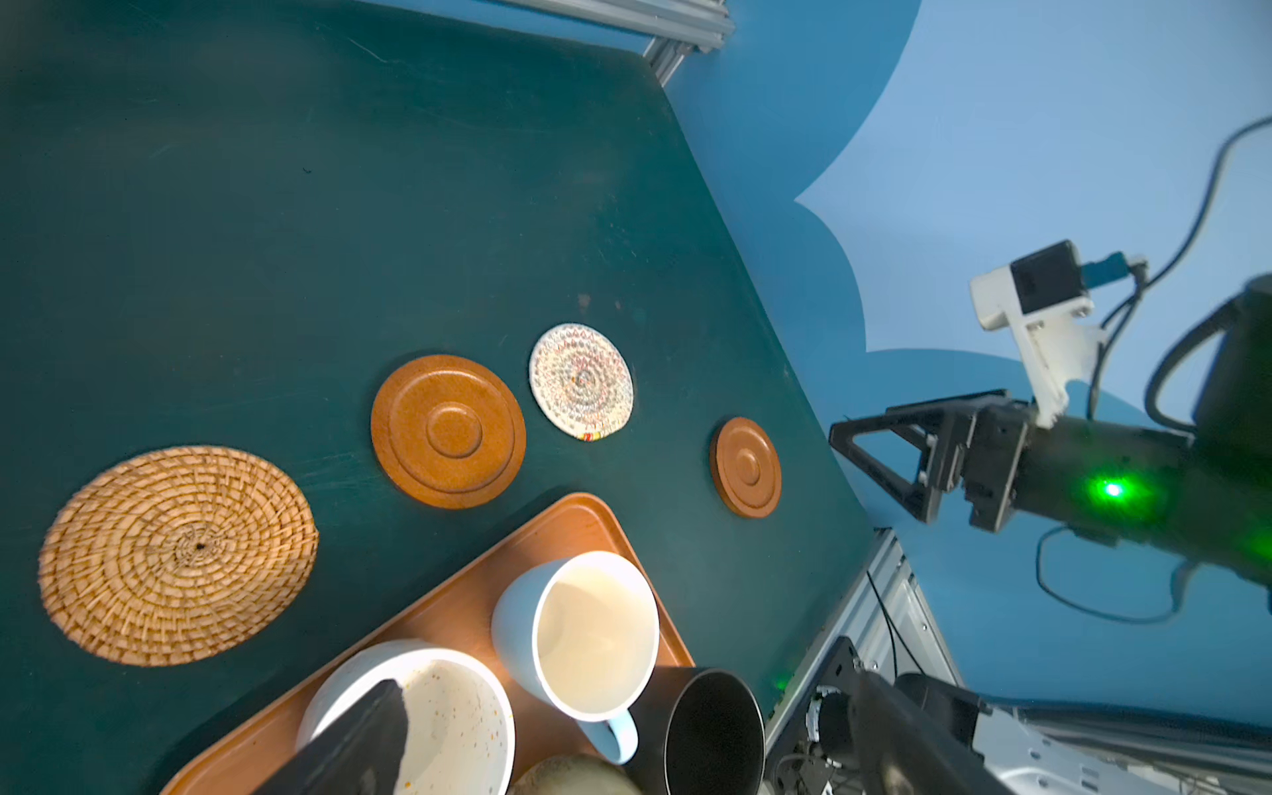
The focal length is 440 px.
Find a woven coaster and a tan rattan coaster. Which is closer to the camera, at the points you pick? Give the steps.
Woven coaster: pixel (580, 376), depth ≈ 40.3 cm
Tan rattan coaster: pixel (179, 550), depth ≈ 23.3 cm
Compare the depths: 23.3 < 40.3
Closer: tan rattan coaster
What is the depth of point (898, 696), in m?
0.083
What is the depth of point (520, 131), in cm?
43.8
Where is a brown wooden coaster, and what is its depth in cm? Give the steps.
Position in the image: (448, 423)
Opposite edges: (448, 356), (448, 508)
Apparent size = 508 - 356 = 152 px
Actual size ≈ 10.5 cm
Distance from the camera = focal length * actual size / apparent size = 440 * 10.5 / 152 = 30.4 cm
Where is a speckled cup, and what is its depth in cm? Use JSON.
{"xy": [457, 757], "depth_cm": 25.6}
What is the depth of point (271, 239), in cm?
29.3
